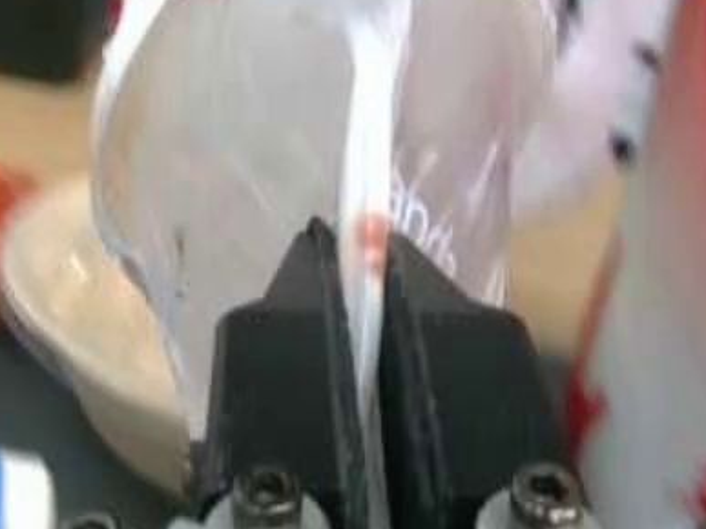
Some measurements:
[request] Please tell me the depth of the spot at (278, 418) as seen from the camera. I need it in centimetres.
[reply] 10.3 cm
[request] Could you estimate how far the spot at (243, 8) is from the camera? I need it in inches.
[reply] 5.9 in
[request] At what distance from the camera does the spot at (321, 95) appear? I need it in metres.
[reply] 0.154 m
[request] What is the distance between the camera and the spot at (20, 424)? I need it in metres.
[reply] 0.308 m
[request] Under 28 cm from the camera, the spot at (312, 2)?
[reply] yes
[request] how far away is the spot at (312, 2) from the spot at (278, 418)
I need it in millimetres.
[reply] 66 mm
